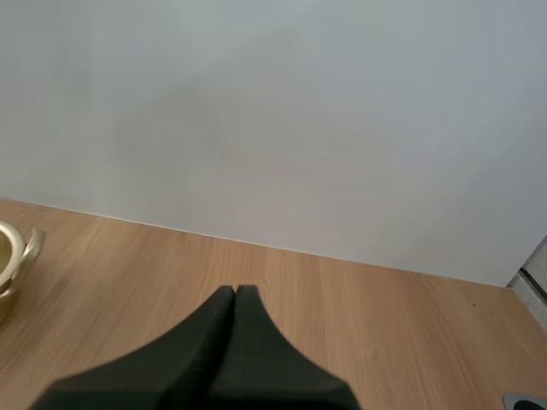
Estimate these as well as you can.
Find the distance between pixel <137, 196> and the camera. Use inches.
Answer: 19.0 in
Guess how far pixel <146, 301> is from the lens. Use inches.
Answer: 15.6 in
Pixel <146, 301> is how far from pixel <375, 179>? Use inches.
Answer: 13.1 in
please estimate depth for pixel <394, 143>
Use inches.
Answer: 16.6 in
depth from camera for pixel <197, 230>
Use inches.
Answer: 20.1 in
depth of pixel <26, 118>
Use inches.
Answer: 16.7 in
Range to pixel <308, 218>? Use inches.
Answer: 19.2 in
